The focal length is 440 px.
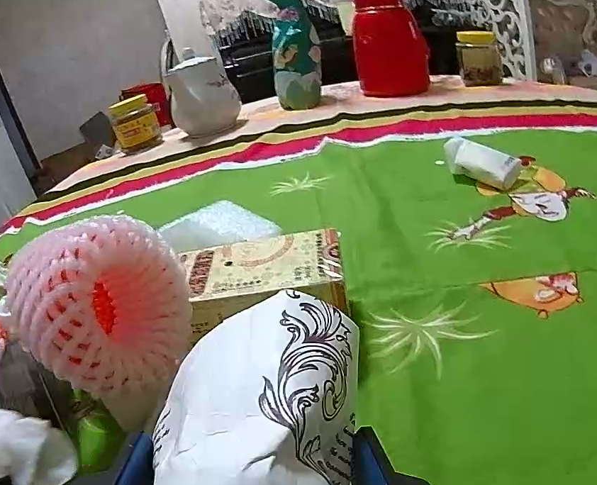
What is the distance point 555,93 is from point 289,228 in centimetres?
64.0

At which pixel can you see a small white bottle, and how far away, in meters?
[482,162], 0.384 meters

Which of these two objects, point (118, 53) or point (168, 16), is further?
point (118, 53)

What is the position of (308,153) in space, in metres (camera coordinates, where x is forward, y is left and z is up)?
(0.546, -0.013, 0.113)

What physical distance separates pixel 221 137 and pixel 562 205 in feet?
1.81

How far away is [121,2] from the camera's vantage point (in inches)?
127.48

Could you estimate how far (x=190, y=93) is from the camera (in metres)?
0.72

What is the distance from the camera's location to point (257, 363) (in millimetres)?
104

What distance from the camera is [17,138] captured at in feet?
11.60

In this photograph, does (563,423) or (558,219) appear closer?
(563,423)

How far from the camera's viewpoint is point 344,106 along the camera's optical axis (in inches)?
29.51

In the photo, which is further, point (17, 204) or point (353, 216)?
point (17, 204)

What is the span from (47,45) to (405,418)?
4.36 metres

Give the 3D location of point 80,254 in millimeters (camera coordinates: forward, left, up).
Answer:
(159, 86, -2)

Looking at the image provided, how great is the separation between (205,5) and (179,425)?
2.52 meters

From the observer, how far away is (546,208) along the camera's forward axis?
0.33 m

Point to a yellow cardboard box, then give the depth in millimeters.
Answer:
[269, 268], 229 millimeters

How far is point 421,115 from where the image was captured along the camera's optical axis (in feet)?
2.06

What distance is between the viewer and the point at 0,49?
3.22 metres
